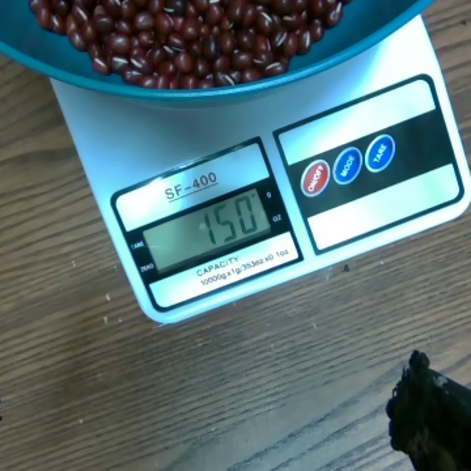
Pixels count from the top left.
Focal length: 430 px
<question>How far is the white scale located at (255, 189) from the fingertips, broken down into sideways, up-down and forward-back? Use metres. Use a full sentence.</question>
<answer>The gripper-frame move from the fingertips to the white scale is 0.023 meters to the right, 0.011 meters up and 0.099 meters forward.</answer>
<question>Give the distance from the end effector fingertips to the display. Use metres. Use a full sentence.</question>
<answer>The distance from the fingertips to the display is 0.096 meters.</answer>
